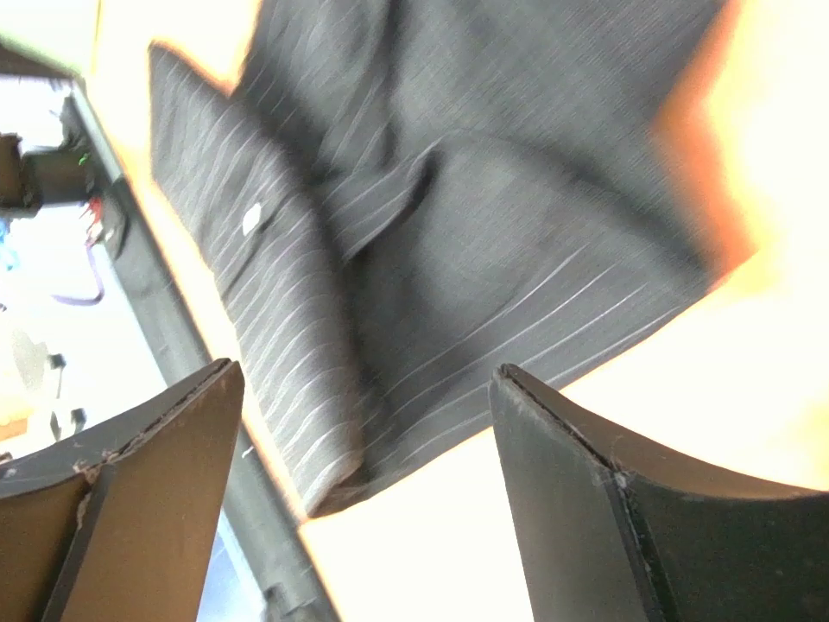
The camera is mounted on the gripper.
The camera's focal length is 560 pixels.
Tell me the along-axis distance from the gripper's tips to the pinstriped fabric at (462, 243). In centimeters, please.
Close to 10.7 cm.
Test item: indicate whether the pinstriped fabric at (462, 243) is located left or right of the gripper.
My answer: right.
